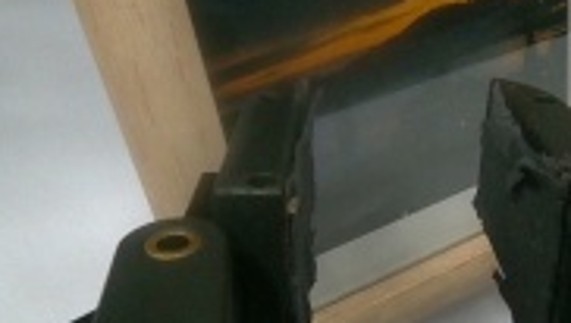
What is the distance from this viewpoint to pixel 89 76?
0.724 ft

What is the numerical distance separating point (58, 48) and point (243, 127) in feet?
0.527

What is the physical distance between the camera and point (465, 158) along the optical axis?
15.1cm

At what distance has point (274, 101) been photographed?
93 millimetres

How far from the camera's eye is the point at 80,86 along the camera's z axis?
0.219m

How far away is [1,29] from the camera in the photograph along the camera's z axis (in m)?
0.234

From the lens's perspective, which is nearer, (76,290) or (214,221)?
(214,221)

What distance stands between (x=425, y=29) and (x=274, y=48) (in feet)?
0.144

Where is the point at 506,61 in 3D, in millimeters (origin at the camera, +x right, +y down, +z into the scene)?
(46, -21, 138)

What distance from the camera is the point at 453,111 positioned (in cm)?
13.9

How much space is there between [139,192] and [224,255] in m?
0.130

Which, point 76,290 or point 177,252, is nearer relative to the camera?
point 177,252

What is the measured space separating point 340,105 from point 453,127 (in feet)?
0.107

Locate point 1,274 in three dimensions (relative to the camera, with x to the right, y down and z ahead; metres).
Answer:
(-0.073, 0.029, 0.183)

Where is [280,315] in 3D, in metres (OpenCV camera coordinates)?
(0.000, 0.017, 0.077)

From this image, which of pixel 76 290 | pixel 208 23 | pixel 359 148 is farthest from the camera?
pixel 76 290

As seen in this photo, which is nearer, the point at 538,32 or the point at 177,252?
the point at 177,252

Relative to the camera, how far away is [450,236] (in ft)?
0.528

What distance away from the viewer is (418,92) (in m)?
0.131

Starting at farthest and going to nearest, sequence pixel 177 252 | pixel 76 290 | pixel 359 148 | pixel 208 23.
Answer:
pixel 76 290 → pixel 359 148 → pixel 208 23 → pixel 177 252

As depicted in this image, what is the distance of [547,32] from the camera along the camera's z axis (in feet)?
0.461

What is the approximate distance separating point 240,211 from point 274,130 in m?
0.015

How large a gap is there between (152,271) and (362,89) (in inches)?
2.57
